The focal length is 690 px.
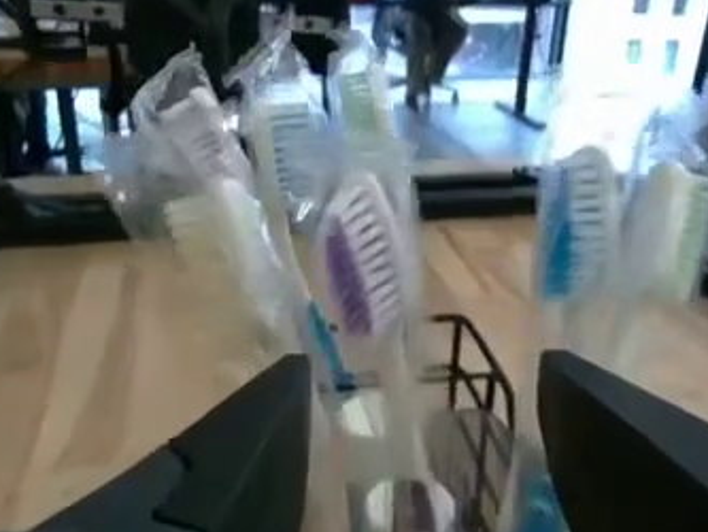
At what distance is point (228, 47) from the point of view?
0.372 meters

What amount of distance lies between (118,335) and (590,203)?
371 mm

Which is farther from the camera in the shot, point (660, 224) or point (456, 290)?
point (456, 290)

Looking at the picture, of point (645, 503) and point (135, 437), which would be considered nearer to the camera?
point (645, 503)

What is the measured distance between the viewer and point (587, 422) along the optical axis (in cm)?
8.7

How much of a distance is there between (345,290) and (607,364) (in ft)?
0.191

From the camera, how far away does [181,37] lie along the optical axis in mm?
358

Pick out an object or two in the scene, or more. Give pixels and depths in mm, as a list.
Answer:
- brush heads (366, 258): 129 mm

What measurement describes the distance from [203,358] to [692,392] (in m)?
0.288

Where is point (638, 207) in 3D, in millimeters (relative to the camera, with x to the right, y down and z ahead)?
(59, -12, 141)

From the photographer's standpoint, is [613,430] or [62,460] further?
[62,460]

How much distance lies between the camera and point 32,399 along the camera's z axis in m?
0.381

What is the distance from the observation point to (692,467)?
68 mm

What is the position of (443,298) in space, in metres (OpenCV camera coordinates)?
(0.064, 0.023, 0.496)

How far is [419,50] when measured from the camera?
13.425 ft

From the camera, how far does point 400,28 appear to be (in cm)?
408.0

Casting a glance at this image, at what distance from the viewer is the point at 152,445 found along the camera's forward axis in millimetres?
348

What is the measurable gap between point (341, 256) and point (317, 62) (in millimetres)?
332
